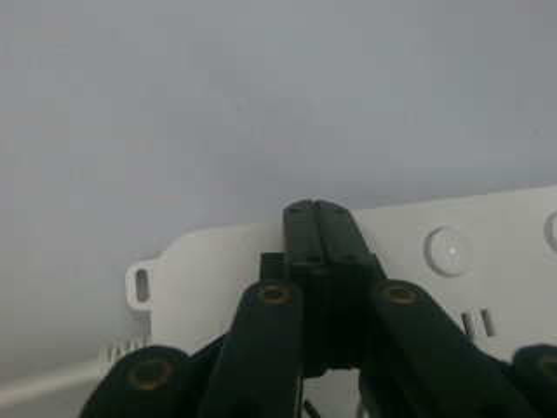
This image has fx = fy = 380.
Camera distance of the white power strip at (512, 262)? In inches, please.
Approximately 4.8 inches.
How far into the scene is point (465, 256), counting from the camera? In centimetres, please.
It's roughly 11.9 centimetres from the lens.
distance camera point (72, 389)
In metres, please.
It's roughly 0.112 metres from the lens.
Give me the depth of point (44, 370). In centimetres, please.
Somewhere near 12.0 centimetres.
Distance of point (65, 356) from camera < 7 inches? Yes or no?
yes
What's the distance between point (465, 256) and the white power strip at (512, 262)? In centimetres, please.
1.7 centimetres
